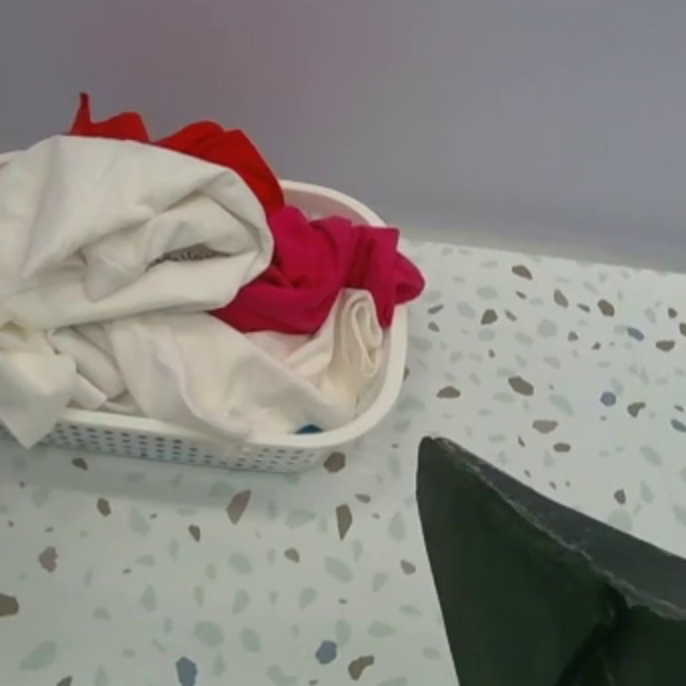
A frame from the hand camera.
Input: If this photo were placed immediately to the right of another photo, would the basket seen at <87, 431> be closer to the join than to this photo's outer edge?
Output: yes
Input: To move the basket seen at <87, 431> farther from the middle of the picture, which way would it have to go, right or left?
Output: left
